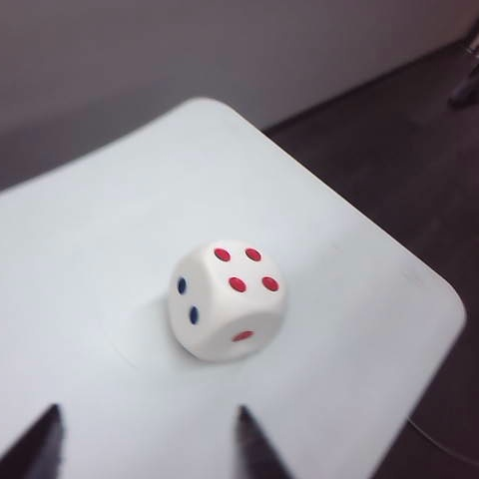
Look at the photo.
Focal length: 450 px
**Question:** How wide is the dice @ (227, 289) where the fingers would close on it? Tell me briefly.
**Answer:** The width across the dice @ (227, 289) works out to 3.8 inches.

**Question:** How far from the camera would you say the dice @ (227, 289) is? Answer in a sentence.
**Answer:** The picture puts the dice @ (227, 289) at a depth of 13.8 inches.

